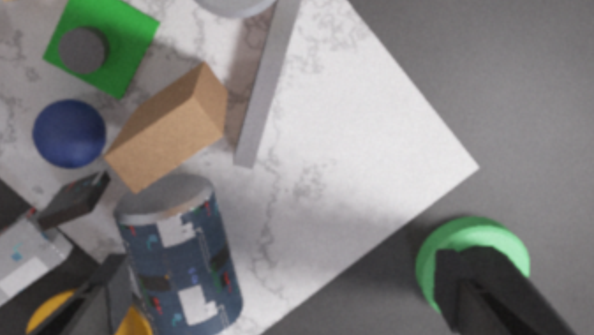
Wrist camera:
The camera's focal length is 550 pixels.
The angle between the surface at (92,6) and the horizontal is 0 degrees.
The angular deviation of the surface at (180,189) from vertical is 0 degrees.
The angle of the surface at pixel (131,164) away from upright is 90 degrees.
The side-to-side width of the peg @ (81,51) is 30 mm.
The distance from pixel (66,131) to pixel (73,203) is 50 mm.
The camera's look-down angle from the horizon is 68 degrees.
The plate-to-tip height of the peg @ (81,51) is 18 mm.
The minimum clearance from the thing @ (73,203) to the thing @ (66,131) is 14 mm.
